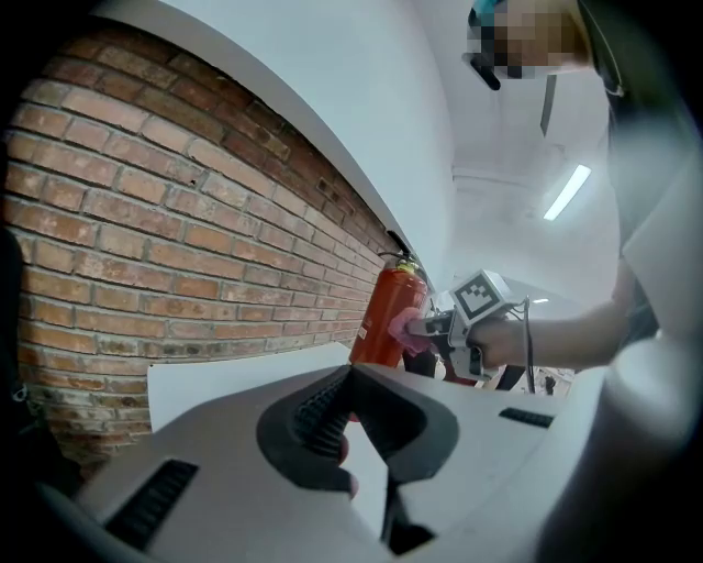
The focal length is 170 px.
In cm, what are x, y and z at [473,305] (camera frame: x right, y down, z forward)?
(17.7, 3.3, 20.8)

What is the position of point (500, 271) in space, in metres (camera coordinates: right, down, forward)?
(3.290, -0.253, 2.964)

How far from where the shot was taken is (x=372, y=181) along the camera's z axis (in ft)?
1.69

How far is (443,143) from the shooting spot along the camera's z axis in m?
1.11

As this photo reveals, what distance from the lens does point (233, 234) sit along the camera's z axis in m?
0.36

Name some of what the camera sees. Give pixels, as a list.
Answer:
- extinguisher (388, 316)

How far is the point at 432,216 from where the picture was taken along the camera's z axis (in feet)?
4.16

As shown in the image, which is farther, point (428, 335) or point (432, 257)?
point (432, 257)

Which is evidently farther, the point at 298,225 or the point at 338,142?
the point at 298,225

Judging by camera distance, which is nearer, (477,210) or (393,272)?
(393,272)

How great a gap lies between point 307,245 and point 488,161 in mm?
2475

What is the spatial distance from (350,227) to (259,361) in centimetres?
64.0

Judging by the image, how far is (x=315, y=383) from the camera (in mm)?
85

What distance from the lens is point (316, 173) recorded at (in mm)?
491

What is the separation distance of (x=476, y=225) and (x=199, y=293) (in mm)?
3788

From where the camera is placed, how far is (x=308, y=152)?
1.435ft

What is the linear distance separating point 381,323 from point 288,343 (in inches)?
16.35

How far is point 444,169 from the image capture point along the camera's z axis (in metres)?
1.31
